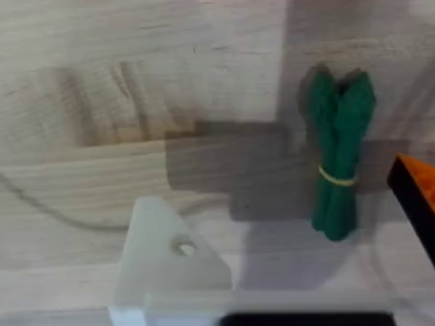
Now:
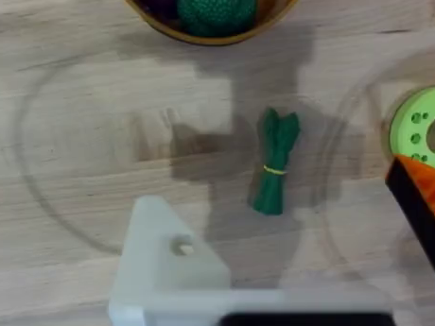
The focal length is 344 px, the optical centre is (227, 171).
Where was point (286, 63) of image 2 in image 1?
out of view
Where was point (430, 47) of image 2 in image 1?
out of view
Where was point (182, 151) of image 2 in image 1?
[156, 134]
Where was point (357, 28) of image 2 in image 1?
out of view
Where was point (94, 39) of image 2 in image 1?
out of view
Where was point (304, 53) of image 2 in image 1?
out of view
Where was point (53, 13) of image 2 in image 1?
out of view
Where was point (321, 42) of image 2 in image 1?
out of view
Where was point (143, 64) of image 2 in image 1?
out of view
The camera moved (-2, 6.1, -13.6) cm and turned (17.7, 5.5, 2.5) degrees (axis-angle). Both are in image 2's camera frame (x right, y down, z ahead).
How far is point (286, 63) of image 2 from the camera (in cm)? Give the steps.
Match in image 1: out of view, so can't triangulate
Estimated depth ~ 32.8 cm
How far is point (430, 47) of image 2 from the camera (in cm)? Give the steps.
Match in image 1: out of view, so can't triangulate
Estimated depth ~ 33.7 cm
